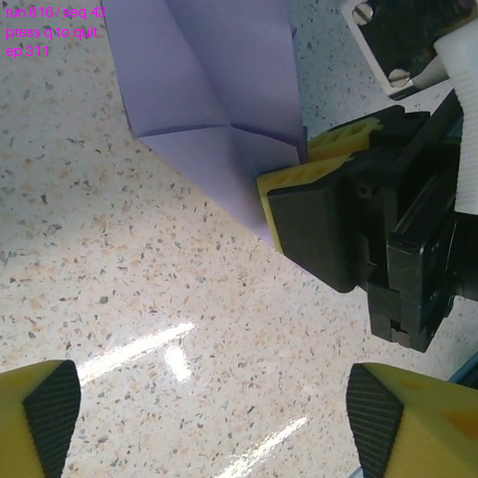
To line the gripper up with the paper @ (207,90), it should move zero inches to the left and two inches up.
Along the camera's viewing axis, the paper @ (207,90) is seven inches out.
